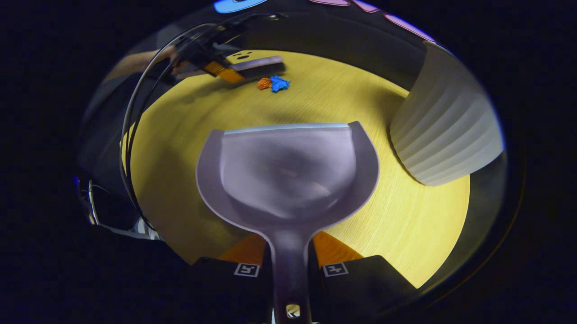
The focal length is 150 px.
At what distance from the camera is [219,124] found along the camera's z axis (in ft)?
0.755

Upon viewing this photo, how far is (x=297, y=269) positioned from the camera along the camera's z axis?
76mm

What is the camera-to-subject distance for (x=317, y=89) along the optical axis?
0.263 metres

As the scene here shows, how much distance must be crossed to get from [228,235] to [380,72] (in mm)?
623

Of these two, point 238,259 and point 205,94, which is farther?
point 205,94

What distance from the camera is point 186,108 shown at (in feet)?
0.860

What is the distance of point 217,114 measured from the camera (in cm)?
24.2

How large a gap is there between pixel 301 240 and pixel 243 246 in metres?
0.047

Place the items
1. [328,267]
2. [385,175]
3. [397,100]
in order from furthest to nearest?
[397,100]
[385,175]
[328,267]

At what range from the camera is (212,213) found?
6.73 inches

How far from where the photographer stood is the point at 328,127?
0.170m

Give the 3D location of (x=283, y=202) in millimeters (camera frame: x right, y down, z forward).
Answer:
(-6, 45, 150)

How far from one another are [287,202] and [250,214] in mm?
43

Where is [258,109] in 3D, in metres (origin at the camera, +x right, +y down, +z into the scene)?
(-0.056, -0.116, 0.240)

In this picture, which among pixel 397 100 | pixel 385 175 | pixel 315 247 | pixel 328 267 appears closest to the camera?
pixel 328 267

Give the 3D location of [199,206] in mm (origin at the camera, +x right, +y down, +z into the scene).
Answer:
(-133, 69, 174)

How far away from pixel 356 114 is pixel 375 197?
0.171 m

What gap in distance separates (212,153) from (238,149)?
0.033m

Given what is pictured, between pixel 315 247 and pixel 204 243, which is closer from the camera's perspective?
pixel 315 247

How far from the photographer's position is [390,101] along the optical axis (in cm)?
25.7

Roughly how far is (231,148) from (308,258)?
6.29 inches

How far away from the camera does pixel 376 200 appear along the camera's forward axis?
0.554ft
